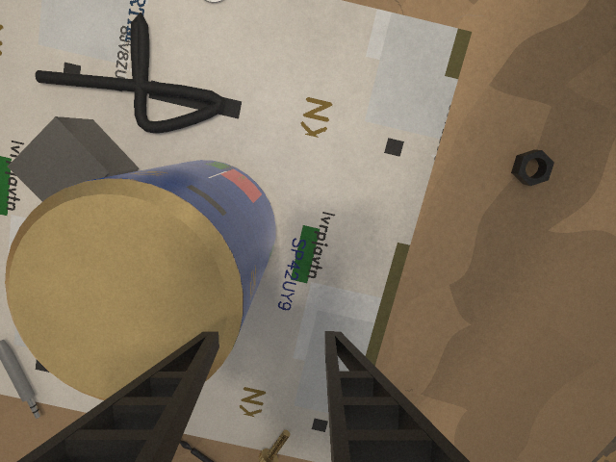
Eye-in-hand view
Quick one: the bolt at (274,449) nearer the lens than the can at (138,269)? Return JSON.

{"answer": false}

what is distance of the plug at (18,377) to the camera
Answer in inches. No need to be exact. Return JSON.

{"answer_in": 10}

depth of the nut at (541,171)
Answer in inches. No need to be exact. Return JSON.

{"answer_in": 9}

